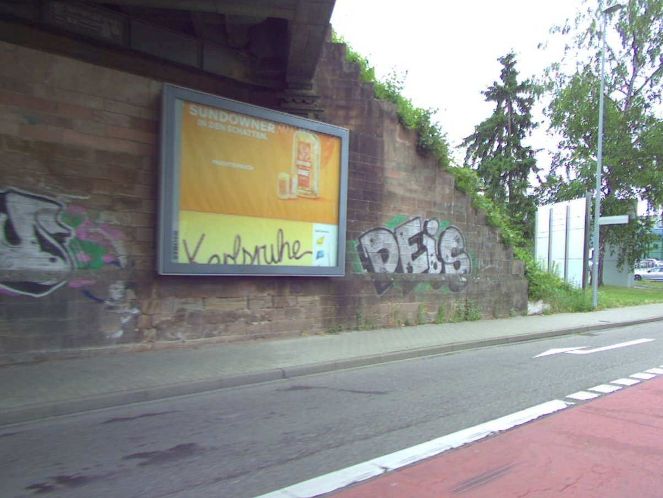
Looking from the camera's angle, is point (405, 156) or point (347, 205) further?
point (405, 156)

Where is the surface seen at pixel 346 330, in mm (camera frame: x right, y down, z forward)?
(309, 1587, 11159)

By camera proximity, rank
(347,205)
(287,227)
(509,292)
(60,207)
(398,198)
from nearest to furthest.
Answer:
1. (60,207)
2. (287,227)
3. (347,205)
4. (398,198)
5. (509,292)

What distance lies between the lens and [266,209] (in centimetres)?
962

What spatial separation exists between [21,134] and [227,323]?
4.14m

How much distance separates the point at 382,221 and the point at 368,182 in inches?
36.3

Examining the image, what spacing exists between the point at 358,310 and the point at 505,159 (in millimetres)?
23465

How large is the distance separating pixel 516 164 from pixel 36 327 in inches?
1167

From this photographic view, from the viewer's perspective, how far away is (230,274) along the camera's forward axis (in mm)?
8992

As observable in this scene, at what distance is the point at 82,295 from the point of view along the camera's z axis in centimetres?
762

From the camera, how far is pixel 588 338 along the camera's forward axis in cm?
1251

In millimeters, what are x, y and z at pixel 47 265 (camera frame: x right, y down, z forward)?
(-3921, 221, 7407)

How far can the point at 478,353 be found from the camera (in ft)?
32.2

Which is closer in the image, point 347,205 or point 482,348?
point 482,348

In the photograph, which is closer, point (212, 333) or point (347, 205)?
point (212, 333)

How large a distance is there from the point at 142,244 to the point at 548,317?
11.6m

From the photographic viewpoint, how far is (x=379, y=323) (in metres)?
11.9

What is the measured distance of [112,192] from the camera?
7986 mm

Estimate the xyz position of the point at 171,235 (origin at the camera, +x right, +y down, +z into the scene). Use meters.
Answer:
(-2.45, -0.19, 8.29)

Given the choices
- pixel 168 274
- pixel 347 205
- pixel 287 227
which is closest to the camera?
pixel 168 274

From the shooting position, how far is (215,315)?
9.12 m

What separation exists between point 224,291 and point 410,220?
17.1ft

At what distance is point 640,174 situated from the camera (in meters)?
29.8
